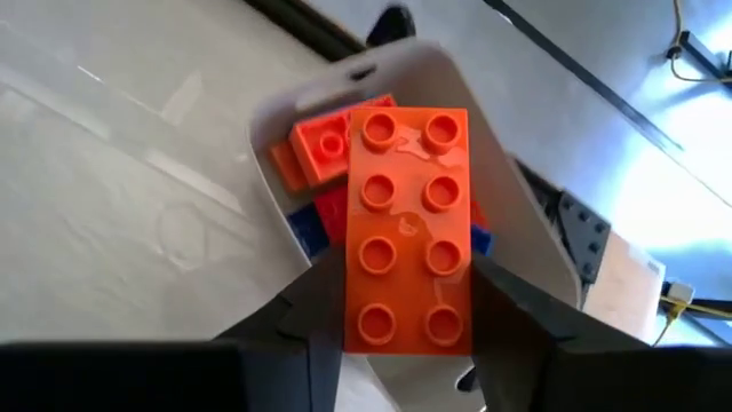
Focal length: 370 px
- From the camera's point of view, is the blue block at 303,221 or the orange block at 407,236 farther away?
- the blue block
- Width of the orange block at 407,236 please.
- roughly 3.2 cm
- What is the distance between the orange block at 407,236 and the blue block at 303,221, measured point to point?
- roughly 12.2 cm
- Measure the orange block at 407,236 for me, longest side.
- roughly 6.5 cm
